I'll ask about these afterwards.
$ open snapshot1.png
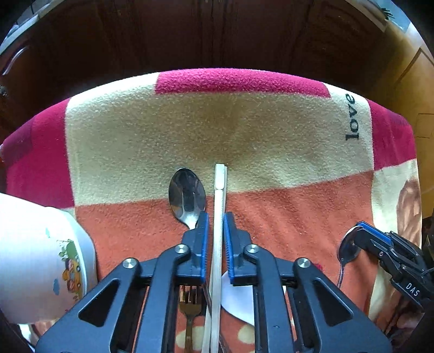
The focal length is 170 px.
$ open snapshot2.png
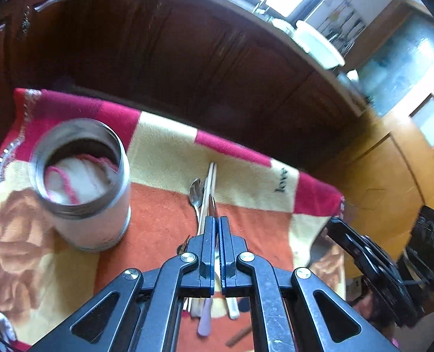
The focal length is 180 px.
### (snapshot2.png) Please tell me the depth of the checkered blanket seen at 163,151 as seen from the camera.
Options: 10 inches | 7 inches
10 inches

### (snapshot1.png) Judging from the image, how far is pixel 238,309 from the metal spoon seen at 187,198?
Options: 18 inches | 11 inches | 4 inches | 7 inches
4 inches

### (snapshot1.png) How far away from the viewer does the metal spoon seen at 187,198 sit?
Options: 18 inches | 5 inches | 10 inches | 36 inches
5 inches

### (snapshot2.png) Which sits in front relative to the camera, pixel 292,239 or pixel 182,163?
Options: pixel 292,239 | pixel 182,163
pixel 182,163

